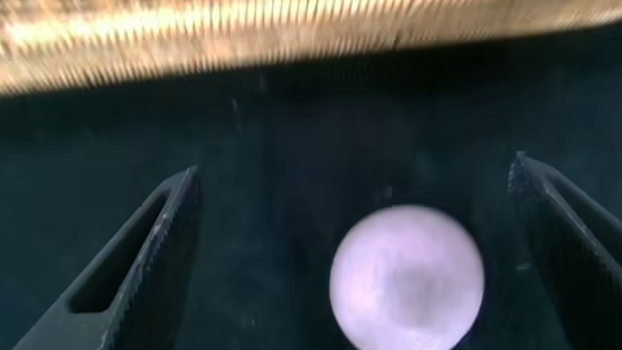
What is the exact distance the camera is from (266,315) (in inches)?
8.29

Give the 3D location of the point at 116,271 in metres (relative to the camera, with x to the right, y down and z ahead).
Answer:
(-0.042, 0.021, 0.090)

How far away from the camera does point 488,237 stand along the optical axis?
21.0cm

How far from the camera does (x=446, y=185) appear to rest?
0.209 m

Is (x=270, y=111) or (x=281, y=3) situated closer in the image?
(x=281, y=3)

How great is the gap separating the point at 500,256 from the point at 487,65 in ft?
0.317

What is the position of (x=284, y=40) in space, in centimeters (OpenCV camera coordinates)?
(-1.1, -5.7, 18.0)

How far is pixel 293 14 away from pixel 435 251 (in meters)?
0.106

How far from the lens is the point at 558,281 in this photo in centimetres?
9.5

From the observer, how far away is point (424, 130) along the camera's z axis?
0.208 meters

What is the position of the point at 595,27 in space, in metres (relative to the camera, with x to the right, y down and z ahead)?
(0.142, -0.073, 0.206)

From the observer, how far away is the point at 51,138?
0.681 ft

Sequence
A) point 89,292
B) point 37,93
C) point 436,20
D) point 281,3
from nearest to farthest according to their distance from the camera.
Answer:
point 89,292 < point 281,3 < point 436,20 < point 37,93

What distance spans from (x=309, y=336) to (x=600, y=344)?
151 millimetres

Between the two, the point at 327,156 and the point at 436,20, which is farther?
the point at 327,156

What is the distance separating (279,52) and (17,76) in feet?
0.380

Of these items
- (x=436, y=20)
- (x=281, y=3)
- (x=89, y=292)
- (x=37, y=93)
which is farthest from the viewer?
(x=37, y=93)

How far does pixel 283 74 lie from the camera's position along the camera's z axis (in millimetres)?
208

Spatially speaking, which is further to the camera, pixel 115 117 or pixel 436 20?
pixel 115 117

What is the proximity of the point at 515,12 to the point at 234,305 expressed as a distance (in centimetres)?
18.5

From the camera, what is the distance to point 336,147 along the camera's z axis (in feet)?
0.684

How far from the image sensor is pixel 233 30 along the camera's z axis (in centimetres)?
14.8

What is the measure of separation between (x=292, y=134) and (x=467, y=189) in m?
0.092
